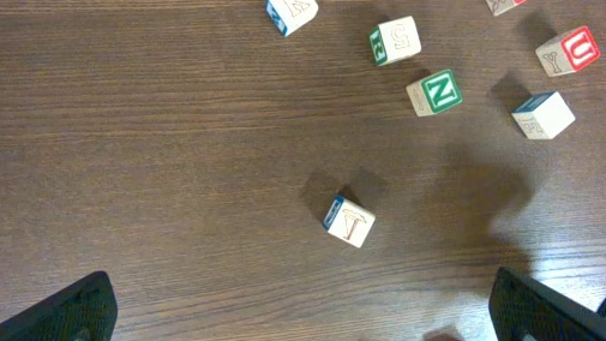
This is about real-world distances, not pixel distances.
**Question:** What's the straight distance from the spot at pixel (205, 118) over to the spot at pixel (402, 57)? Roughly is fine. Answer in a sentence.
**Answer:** The Euclidean distance from the spot at pixel (205, 118) to the spot at pixel (402, 57) measures 0.17m.

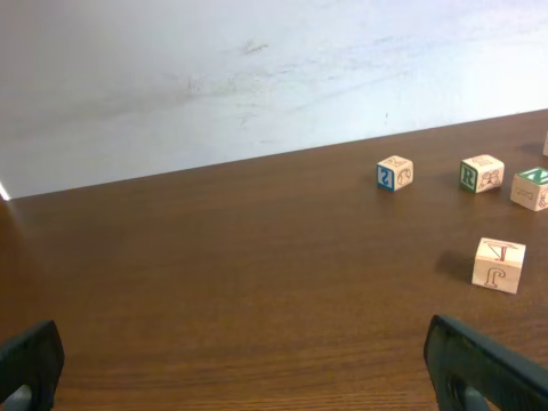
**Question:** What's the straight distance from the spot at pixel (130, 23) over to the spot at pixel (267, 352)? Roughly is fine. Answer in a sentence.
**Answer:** The Euclidean distance from the spot at pixel (130, 23) to the spot at pixel (267, 352) measures 0.49m.

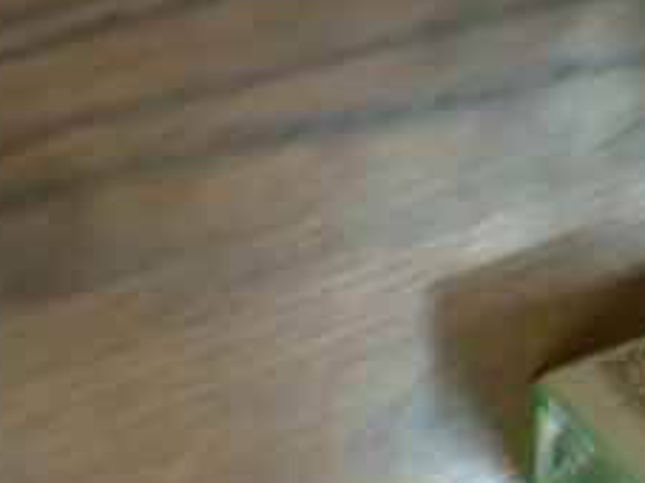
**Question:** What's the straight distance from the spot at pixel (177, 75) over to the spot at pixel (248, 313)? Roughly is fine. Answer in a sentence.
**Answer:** The Euclidean distance from the spot at pixel (177, 75) to the spot at pixel (248, 313) measures 0.03m.

